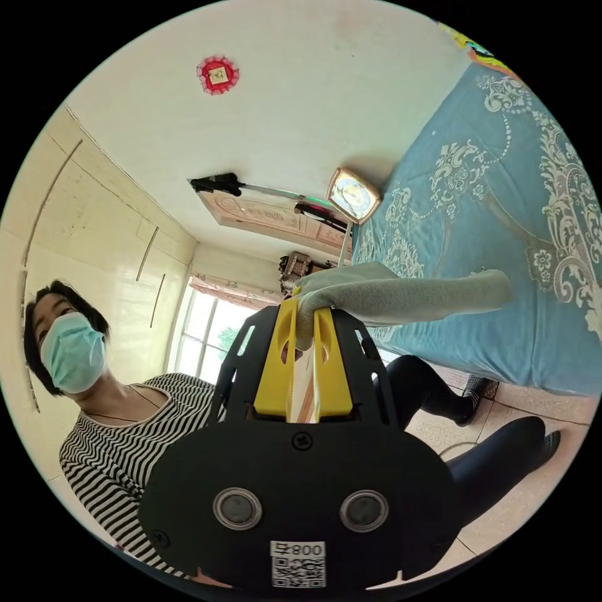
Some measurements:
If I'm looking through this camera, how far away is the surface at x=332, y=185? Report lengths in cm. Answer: About 110.3 cm
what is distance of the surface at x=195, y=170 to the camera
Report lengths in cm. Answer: About 124.2 cm
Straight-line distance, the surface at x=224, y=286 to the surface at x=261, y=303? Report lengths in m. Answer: About 0.865 m
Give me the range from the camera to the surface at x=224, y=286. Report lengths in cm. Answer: About 337.0 cm
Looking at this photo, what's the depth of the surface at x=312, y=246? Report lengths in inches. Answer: About 95.0 in
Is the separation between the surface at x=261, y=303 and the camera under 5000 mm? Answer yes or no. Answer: Yes
